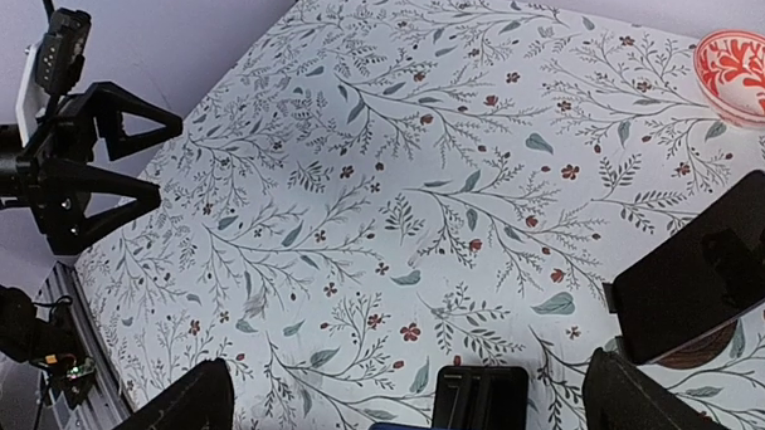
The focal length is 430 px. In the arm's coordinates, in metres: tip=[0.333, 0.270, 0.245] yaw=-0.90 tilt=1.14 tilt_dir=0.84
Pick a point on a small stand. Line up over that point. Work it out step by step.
Small stand: pixel (480, 399)
Going straight down, the gripper lands at: (515, 425)
Error right in the image: about -0.020 m
Error up in the image: about 0.021 m
Image right, in the arm's axes = (cos(yaw), sin(yaw)) = (cos(-0.90), sin(-0.90)) = (0.622, -0.783)
Image up, in the arm's axes = (-sin(yaw), cos(yaw)) = (0.783, 0.622)
Move = error right * image right + error up * image up = -0.020 * (0.622, -0.783) + 0.021 * (0.783, 0.622) = (0.004, 0.029) m
New position = tip + move = (0.333, 0.270) + (0.004, 0.029) = (0.337, 0.299) m
Length of the move = sqrt(0.004^2 + 0.029^2) = 0.029 m
Lined up already (within 0.02 m)? 0.029 >= 0.02, so no
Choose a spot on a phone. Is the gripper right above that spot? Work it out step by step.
Phone: pixel (736, 254)
Going straight down, the gripper lands at: (515, 425)
Error right in the image: about 0.154 m
Error up in the image: about 0.060 m
Image right, in the arm's axes = (cos(yaw), sin(yaw)) = (cos(-0.90), sin(-0.90)) = (0.622, -0.783)
Image up, in the arm's axes = (-sin(yaw), cos(yaw)) = (0.783, 0.622)
Move = error right * image right + error up * image up = 0.154 * (0.622, -0.783) + 0.060 * (0.783, 0.622) = (0.143, -0.083) m
New position = tip + move = (0.333, 0.270) + (0.143, -0.083) = (0.476, 0.187) m
Length of the move = sqrt(0.143^2 + (-0.083)^2) = 0.165 m
Lined up (within 0.02 m)? 0.165 >= 0.02, so no
